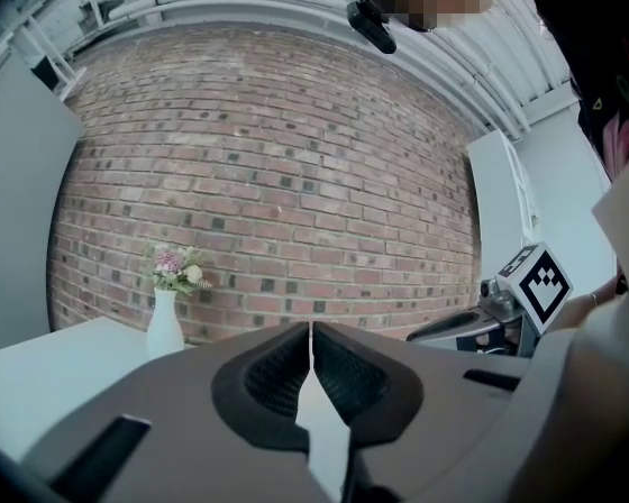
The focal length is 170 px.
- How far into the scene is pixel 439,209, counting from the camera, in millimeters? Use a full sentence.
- The distance from the camera to pixel 439,209 is 781 mm.
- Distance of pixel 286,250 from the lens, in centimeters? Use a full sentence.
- From the lens, pixel 286,250 is about 56.6 cm away.
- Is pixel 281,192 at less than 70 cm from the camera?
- Yes
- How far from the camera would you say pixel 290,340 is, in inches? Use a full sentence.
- The depth of pixel 290,340 is 3.3 in.
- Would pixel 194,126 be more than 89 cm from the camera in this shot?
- No
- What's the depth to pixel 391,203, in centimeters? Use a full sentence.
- Pixel 391,203 lies at roughly 69.0 cm from the camera.
